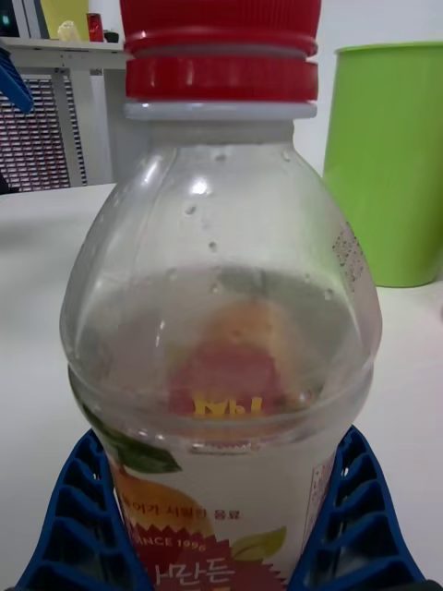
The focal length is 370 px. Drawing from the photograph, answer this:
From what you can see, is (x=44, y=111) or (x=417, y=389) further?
(x=44, y=111)

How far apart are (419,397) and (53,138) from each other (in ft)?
9.02

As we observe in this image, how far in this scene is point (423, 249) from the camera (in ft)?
1.23

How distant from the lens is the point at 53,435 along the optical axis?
225 mm

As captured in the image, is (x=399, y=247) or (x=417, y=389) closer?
(x=417, y=389)

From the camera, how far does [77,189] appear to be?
758 millimetres

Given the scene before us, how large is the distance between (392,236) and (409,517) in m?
0.27

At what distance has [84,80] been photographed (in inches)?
52.28

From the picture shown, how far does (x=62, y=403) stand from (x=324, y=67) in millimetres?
699

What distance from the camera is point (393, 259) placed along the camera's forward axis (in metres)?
0.38

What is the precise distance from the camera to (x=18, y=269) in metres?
0.43

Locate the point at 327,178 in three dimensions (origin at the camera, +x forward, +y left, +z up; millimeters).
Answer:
(403, -122, 133)

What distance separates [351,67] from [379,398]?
296 millimetres

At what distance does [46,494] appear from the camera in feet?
0.63

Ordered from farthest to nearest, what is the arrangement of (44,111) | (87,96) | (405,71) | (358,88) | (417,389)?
(44,111) > (87,96) > (358,88) > (405,71) > (417,389)

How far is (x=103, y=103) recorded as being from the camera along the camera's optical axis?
2099 millimetres

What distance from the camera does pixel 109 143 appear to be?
2.26 meters

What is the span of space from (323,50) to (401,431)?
0.68 m

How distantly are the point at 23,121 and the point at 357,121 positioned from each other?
2.63 meters

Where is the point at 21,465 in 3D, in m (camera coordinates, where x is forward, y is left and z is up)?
(0.207, 0.113, -0.097)

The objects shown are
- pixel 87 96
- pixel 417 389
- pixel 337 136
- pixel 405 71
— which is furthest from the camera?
pixel 87 96

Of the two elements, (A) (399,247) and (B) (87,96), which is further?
(B) (87,96)

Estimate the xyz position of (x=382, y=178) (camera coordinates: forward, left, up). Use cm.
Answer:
(34.8, -15.9, 11.6)
